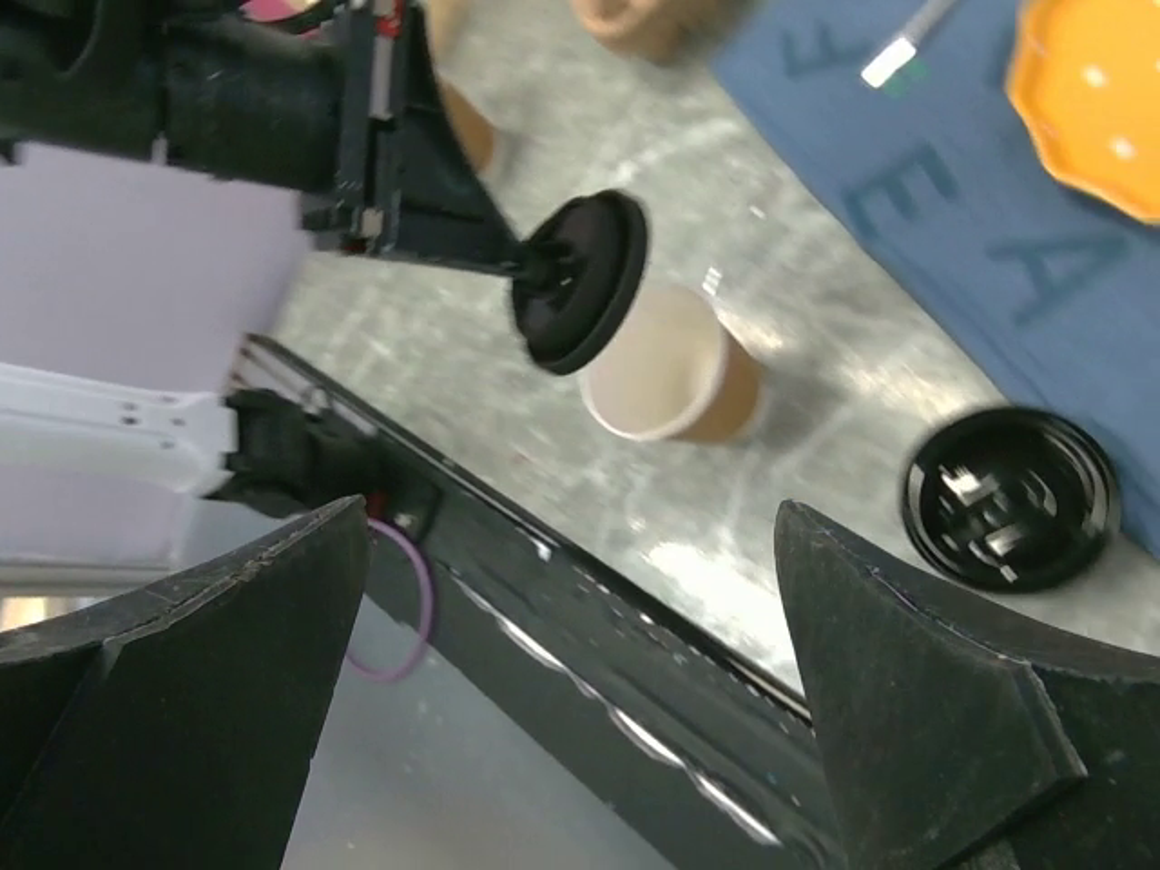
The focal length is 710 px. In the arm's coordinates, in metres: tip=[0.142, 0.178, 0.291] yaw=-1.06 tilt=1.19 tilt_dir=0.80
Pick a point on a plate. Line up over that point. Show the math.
Plate: pixel (1084, 64)
Spot straight below the gripper: (904, 565)
Gap right in the image ≈ 0.112 m
Gap up in the image ≈ 0.249 m
Image right, in the arm's axes = (cos(yaw), sin(yaw)) = (cos(-1.06), sin(-1.06)) = (0.489, -0.872)
Image up, in the arm's axes = (-sin(yaw), cos(yaw)) = (0.872, 0.489)
Move = gap right * image right + gap up * image up = 0.112 * (0.489, -0.872) + 0.249 * (0.872, 0.489) = (0.272, 0.024) m
Goal = tip + move = (0.142, 0.178) + (0.272, 0.024) = (0.414, 0.202) m
Distance to move = sqrt(0.272^2 + 0.024^2) = 0.273 m
Already lined up (within 0.02 m)? 0.273 >= 0.02, so no
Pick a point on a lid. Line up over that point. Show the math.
Lid: pixel (1008, 490)
Spot straight below the gripper: (904, 565)
Gap right in the image ≈ 0.055 m
Gap up in the image ≈ 0.032 m
Image right, in the arm's axes = (cos(yaw), sin(yaw)) = (cos(-1.06), sin(-1.06)) = (0.489, -0.872)
Image up, in the arm's axes = (-sin(yaw), cos(yaw)) = (0.872, 0.489)
Move = gap right * image right + gap up * image up = 0.055 * (0.489, -0.872) + 0.032 * (0.872, 0.489) = (0.055, -0.032) m
Goal = tip + move = (0.142, 0.178) + (0.055, -0.032) = (0.197, 0.146) m
Distance to move = sqrt(0.055^2 + (-0.032)^2) = 0.064 m
Already lined up (within 0.02 m)? 0.064 >= 0.02, so no
